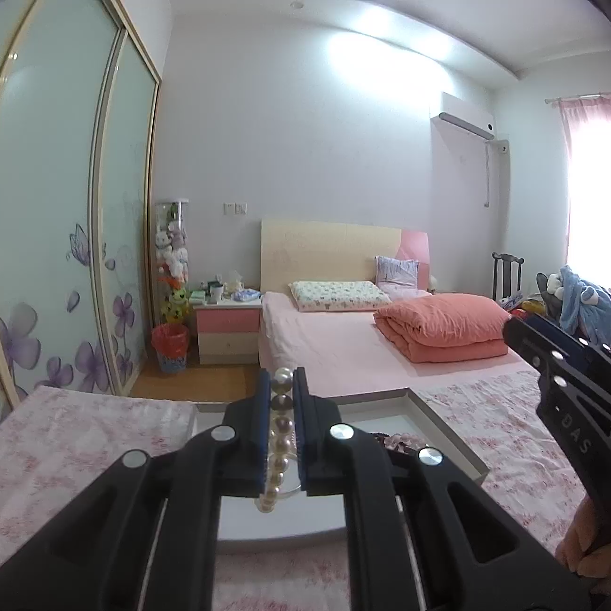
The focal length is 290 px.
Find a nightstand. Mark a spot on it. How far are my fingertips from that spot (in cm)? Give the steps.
Where the fingertips would meet: at (281, 382), depth ≈ 13.1 cm
Nightstand: at (226, 325), depth ≈ 191.2 cm
Forward = object depth − fingertip depth = 191.2 − 13.1 = 178.1 cm
Right of the fingertips ≈ -37.0 cm
Down from the fingertips ≈ 9.1 cm
Distance = √(forward² + right² + down²) = √(178.1² + (-37.0)² + 9.1²) = 182.1 cm
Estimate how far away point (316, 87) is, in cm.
185.7
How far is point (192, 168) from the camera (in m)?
1.92
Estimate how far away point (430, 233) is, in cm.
232.6
